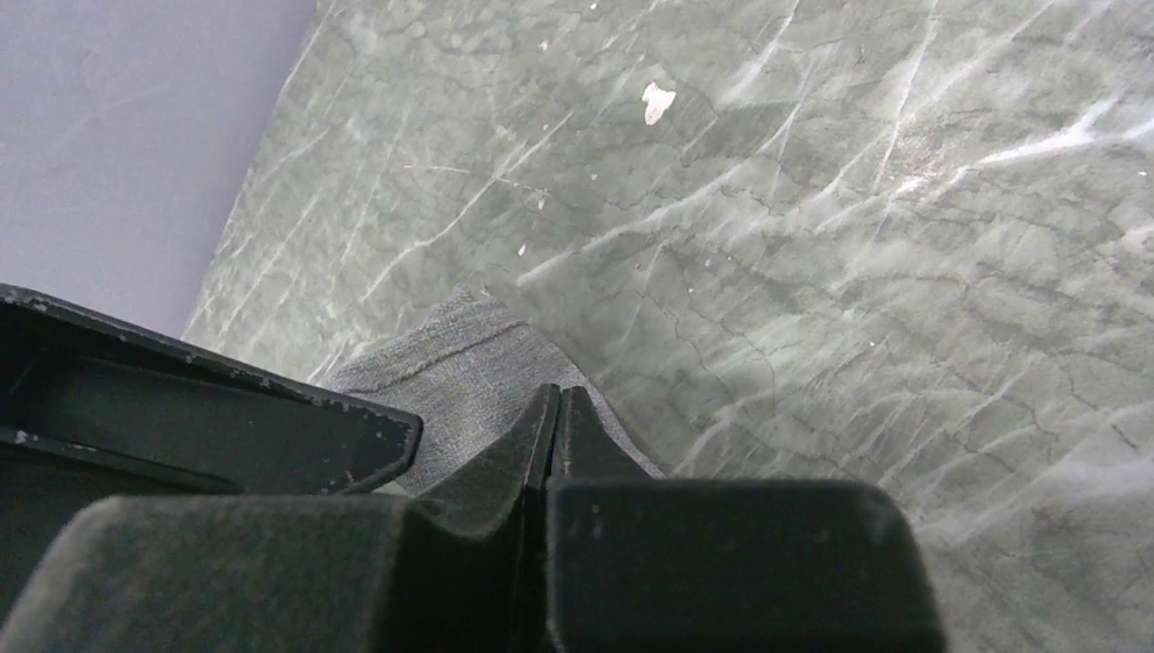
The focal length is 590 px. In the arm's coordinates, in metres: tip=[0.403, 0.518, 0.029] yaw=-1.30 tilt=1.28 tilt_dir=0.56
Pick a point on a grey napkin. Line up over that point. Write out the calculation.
Grey napkin: pixel (459, 373)
Spot straight below the gripper: (600, 404)
Gap right in the picture ≈ -0.042 m
Gap up in the picture ≈ 0.012 m
Picture right, in the arm's axes = (cos(yaw), sin(yaw)) = (cos(-1.30), sin(-1.30)) = (0.267, -0.964)
Picture up, in the arm's axes = (-sin(yaw), cos(yaw)) = (0.964, 0.267)
Move = gap right × picture right + gap up × picture up = -0.042 × (0.267, -0.964) + 0.012 × (0.964, 0.267) = (0.000, 0.044) m
Target = tip + move = (0.403, 0.518) + (0.000, 0.044) = (0.403, 0.562) m
Length of the move = √(0.000² + 0.044²) = 0.044 m
Lined up before moving (within 0.02 m)? 0.044 ≥ 0.02, so no
